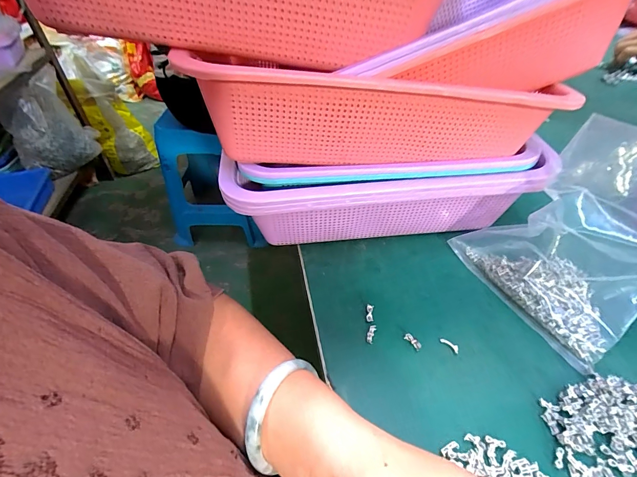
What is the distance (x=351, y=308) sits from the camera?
29.9 centimetres

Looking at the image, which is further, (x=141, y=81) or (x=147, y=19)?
(x=141, y=81)

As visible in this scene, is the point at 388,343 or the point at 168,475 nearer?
the point at 168,475

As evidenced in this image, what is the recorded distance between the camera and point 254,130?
0.29 metres

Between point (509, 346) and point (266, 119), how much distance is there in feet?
0.89

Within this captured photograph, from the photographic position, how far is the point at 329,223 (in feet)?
1.03

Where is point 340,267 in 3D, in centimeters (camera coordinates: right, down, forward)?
(2.2, 2.9, 32.9)

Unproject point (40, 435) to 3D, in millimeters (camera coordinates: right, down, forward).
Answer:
(-101, 71, 122)

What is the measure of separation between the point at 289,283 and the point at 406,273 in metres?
0.92

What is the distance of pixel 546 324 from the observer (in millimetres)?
279

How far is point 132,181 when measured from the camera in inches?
63.57

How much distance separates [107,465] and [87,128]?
1596 mm

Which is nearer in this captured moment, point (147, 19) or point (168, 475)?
point (168, 475)

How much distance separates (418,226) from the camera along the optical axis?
344 mm

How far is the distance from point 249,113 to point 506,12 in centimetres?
18.2

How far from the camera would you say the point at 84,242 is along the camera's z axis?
0.20 meters

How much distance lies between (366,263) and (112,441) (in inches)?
9.65

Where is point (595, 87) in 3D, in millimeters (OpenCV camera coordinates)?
(552, -301, 672)

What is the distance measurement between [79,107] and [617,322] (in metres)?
1.73

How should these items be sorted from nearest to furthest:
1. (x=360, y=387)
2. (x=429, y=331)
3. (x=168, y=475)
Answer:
(x=168, y=475)
(x=360, y=387)
(x=429, y=331)

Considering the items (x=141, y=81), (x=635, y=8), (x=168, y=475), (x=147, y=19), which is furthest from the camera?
(x=141, y=81)

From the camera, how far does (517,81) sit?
0.27 m

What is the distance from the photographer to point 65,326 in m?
0.15
